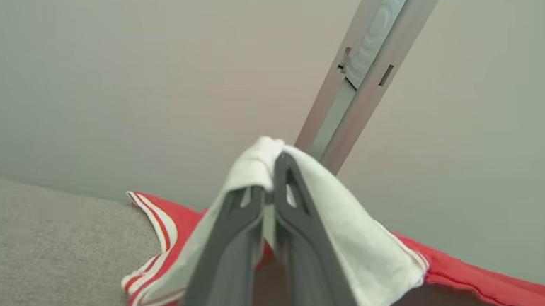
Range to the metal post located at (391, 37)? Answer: Around 50.4 cm.
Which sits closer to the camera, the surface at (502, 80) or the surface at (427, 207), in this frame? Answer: The surface at (502, 80).
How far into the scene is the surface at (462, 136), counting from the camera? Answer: Around 61.9 cm.
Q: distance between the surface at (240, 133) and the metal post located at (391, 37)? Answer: Around 26.7 cm.
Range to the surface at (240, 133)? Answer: Around 54.6 cm.
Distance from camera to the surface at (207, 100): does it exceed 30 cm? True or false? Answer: True.
